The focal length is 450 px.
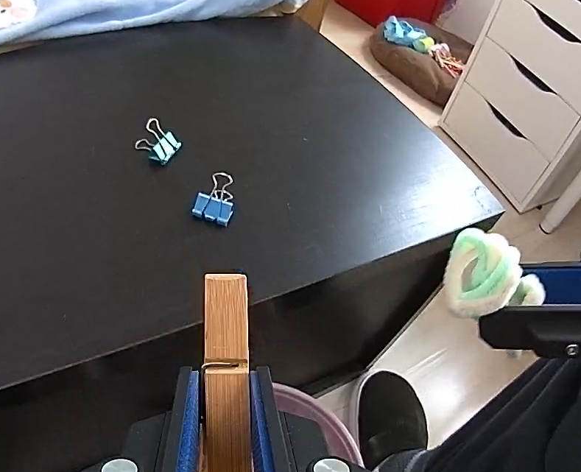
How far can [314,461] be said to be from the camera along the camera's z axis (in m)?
0.078

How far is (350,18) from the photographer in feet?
5.417

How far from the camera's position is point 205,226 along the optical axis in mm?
304

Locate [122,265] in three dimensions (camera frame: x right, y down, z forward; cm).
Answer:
(-10.4, 1.8, 26.8)

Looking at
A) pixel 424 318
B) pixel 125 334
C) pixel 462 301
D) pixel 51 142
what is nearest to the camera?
pixel 462 301

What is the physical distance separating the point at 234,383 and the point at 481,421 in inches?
13.94

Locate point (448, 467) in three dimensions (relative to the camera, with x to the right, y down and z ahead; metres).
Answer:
(0.165, 0.224, 0.390)

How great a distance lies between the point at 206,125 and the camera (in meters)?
0.378

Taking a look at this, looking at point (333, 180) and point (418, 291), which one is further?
point (418, 291)

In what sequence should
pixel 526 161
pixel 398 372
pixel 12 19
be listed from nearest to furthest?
pixel 12 19 < pixel 398 372 < pixel 526 161

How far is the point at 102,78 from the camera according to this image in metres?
0.397

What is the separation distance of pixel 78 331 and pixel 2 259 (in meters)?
0.077

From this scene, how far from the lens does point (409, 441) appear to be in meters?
0.550

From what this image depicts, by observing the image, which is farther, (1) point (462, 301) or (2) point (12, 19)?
(2) point (12, 19)

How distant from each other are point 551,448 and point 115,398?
0.344 metres

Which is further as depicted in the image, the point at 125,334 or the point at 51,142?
the point at 51,142

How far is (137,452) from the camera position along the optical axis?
3.18 inches

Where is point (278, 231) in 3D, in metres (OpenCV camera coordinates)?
(-0.008, -0.003, 0.316)

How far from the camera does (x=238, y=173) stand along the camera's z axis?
1.135 ft

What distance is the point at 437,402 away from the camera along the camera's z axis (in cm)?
69.1

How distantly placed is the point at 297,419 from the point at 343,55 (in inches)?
20.24

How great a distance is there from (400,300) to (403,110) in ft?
0.696

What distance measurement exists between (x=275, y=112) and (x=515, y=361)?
0.686 meters
